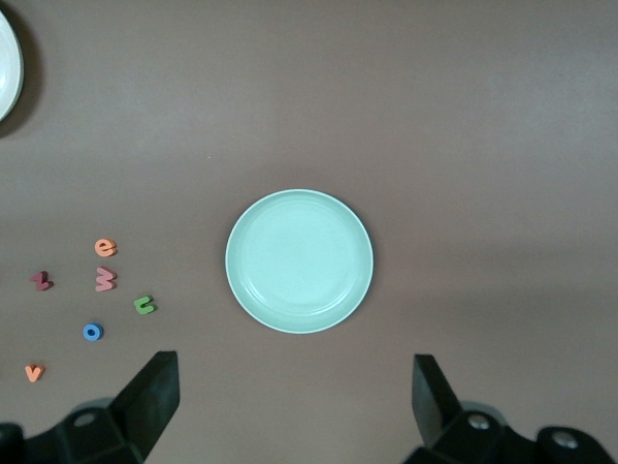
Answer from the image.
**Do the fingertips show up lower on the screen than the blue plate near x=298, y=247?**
yes

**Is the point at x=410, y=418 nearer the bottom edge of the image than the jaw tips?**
yes

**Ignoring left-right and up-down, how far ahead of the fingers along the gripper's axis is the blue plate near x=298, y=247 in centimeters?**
38.8 centimetres

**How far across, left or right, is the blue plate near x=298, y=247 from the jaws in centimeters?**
2.3 centimetres to the left

